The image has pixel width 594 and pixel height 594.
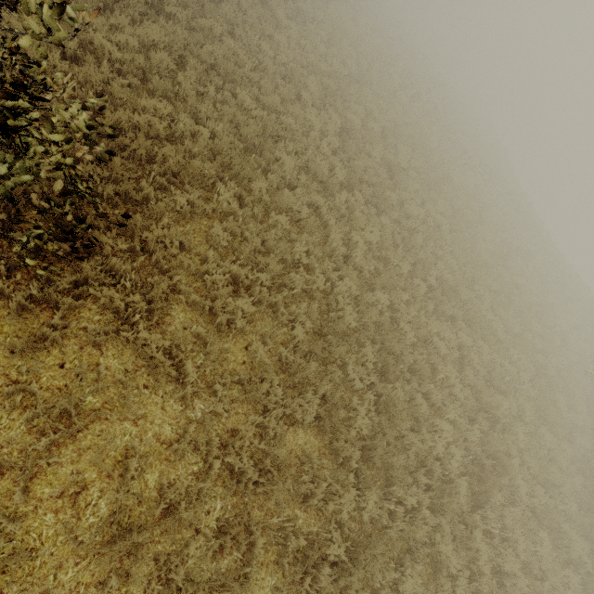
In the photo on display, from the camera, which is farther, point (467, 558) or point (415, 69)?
point (415, 69)

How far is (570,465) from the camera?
9.80 m

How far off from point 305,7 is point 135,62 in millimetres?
13326

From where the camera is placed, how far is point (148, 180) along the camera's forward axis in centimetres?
516

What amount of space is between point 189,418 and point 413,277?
7.76 metres

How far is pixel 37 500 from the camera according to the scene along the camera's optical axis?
301 centimetres

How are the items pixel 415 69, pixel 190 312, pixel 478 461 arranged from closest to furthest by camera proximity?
1. pixel 190 312
2. pixel 478 461
3. pixel 415 69

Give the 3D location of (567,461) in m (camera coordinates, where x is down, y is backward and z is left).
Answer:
(5.46, -9.84, -8.97)

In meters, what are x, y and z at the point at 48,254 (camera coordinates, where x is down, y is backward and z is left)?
(-0.57, -4.02, 3.36)

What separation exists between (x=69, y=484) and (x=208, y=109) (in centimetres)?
757

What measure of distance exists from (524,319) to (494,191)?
45.2 feet

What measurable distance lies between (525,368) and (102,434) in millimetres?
12890

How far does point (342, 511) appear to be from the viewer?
4.31 metres

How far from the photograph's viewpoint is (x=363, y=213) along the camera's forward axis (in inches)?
373

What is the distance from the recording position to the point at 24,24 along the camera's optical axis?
94.0 inches

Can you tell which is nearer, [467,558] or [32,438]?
[32,438]

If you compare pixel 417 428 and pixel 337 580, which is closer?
pixel 337 580

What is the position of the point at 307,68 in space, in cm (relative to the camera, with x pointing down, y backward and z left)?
(-954, -1238, -45)

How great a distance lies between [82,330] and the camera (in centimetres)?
387

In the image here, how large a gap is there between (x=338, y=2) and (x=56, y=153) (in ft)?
82.7

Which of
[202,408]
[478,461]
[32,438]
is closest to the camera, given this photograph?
[32,438]

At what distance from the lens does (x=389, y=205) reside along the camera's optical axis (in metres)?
10.1

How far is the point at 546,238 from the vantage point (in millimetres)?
27672
